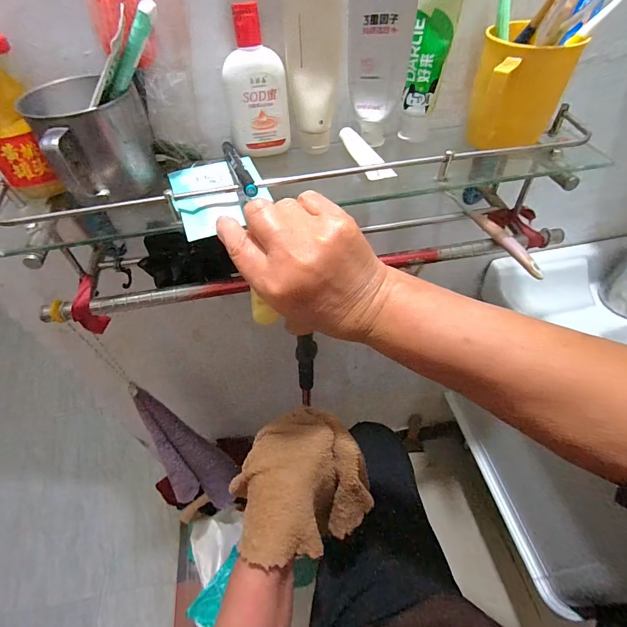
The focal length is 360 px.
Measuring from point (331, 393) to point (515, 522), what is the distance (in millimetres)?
453

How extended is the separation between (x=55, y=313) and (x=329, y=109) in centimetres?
35.4

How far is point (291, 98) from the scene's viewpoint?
0.350 metres

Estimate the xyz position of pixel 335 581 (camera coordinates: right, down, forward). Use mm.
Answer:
(29, 382, 531)

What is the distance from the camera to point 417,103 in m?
0.360

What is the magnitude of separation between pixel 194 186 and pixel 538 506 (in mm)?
844

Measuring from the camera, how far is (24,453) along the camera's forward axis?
1243 mm

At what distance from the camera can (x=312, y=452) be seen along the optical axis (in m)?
0.360

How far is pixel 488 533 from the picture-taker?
1.004m

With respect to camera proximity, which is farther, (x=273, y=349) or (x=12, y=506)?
(x=12, y=506)

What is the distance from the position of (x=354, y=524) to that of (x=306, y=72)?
487mm

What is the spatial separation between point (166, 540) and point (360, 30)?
1341 millimetres

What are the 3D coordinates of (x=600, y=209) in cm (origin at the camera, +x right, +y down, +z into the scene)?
(50.4, -18.6, 64.1)

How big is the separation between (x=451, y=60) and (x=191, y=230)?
1.113ft

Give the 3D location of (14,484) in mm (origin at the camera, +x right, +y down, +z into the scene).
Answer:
(-997, 565, 1178)

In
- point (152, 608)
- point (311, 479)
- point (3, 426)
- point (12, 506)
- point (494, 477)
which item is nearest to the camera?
point (311, 479)

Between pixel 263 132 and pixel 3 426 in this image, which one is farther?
pixel 3 426

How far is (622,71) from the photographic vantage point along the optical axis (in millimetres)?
444

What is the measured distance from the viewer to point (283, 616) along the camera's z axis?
1.190 feet

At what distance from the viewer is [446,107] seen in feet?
1.342

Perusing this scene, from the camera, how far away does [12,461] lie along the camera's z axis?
122.2cm

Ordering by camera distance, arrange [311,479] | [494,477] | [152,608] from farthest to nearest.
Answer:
[152,608] > [494,477] > [311,479]

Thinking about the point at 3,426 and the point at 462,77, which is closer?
the point at 462,77
